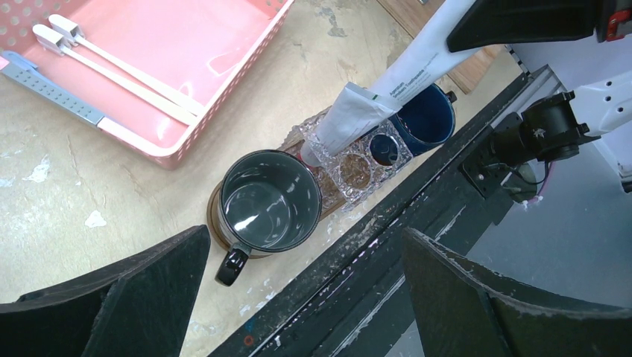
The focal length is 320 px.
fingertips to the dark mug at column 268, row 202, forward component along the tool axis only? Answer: Estimated 13.8 cm.
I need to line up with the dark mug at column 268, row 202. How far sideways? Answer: 5.0 cm to the left.
